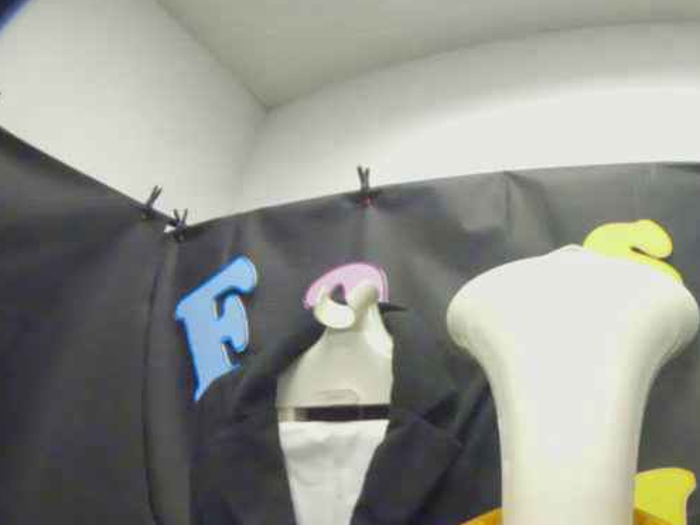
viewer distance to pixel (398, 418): 13.7 inches.
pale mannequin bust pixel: (338, 364)
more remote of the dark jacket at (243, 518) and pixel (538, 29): Pixel (538, 29).
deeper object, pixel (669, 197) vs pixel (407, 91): Pixel (407, 91).
